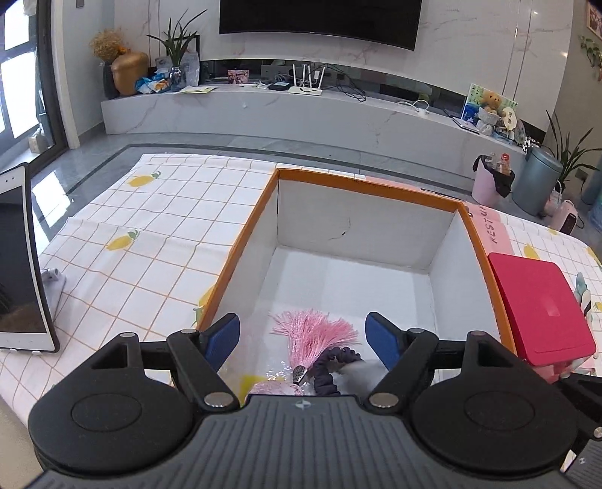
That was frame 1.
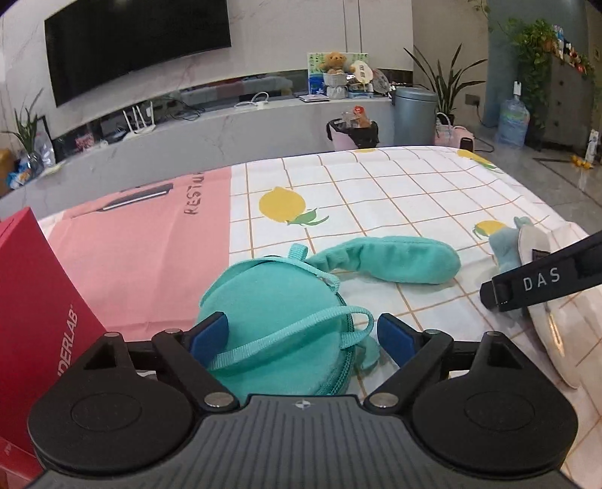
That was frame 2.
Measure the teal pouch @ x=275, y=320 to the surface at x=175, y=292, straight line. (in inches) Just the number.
4.1
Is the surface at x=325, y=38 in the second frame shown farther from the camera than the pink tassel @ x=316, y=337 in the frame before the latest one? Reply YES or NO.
YES
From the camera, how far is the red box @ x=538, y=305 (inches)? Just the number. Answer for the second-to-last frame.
6.7
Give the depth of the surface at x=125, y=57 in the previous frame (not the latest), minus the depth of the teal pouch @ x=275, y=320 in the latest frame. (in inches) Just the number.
45.2
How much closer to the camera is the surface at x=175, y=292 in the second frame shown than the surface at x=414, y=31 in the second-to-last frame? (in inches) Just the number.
34.6
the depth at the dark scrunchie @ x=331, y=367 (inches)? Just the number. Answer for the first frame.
8.9
